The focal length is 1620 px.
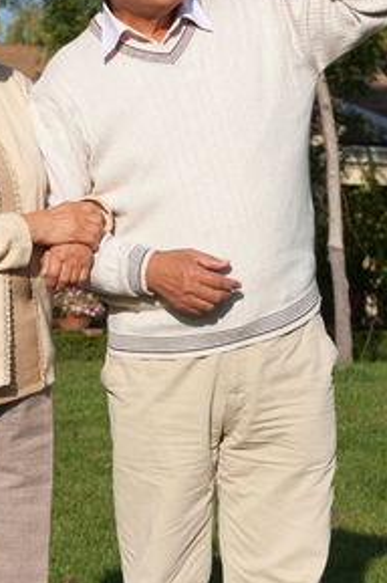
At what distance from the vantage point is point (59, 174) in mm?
4337

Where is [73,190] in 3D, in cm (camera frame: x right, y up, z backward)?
(-32, 27, -433)

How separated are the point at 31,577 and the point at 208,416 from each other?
649 millimetres

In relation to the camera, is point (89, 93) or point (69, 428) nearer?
point (89, 93)

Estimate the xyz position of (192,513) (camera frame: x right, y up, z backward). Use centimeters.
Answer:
(0, -59, -437)

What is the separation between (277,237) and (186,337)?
36cm

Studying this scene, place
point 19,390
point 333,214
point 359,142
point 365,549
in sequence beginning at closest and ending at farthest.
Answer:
point 19,390 < point 365,549 < point 333,214 < point 359,142

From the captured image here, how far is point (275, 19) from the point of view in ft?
14.5

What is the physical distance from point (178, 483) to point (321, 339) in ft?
1.84

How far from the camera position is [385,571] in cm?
763

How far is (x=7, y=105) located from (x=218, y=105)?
58 cm

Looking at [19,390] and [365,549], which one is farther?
[365,549]

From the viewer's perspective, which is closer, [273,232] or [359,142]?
[273,232]

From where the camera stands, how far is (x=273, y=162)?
4319 millimetres

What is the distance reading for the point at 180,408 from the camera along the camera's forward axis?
4.29 meters

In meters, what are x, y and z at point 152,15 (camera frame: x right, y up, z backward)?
(-0.11, 0.74, -4.33)

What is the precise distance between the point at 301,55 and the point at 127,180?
1.97 feet

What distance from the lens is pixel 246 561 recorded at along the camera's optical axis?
14.4 feet

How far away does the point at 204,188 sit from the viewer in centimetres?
426

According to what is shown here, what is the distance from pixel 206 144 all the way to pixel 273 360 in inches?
23.5

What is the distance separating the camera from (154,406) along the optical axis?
4.32m

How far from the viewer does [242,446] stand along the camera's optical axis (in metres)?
4.37

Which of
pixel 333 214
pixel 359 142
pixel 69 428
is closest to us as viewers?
pixel 69 428
